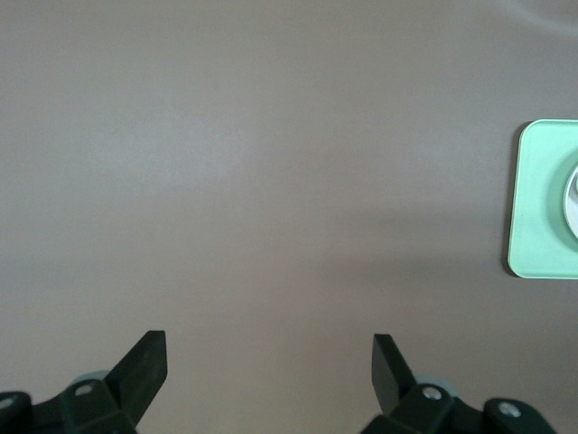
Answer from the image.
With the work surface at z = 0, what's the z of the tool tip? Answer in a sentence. I'd estimate 434 mm.
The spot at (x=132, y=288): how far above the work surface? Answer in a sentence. It's 0 mm up.
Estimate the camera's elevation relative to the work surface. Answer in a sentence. The camera is at 591 mm.
